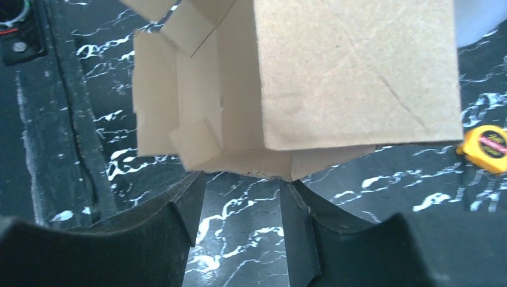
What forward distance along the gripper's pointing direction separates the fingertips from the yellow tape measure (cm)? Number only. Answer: 13.5
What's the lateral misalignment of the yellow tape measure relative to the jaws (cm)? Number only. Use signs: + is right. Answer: 32.1
